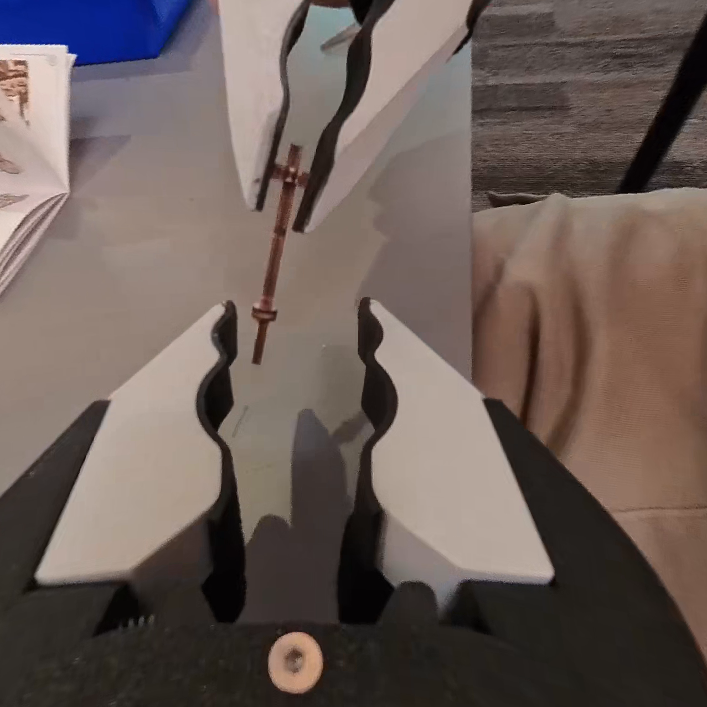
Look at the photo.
Operator: Out of pixel [486, 447] and pixel [516, 252], which is closer in? Tell me briefly.
Robot: Closer: pixel [486, 447]
Operator: Depth check: which is nearer the camera, the grey table located at [145, 281] or the axle located at [271, 269]? Answer in a sentence.
Robot: It looks like the axle is nearer.
Operator: Can you measure pixel [60, 17] to the axle located at [271, 269]? Tell me briefly.
Robot: 0.375 meters or so.
Operator: Which has the lower depth value, pixel [119, 25] or pixel [537, 372]? Answer in a sentence.
Robot: Pixel [537, 372] is closest.
Operator: What's the distance to pixel [533, 213] from the camera position? Tell me briefly.
Robot: Somewhere near 0.271 meters.
Operator: Compute the depth of pixel [60, 17] in camera coordinates. Answer in a sentence.
Robot: I'd estimate 0.329 meters.
Operator: What depth would a depth sensor at the camera report for pixel [168, 237]? Answer in a sentence.
Robot: It's 0.247 meters away.
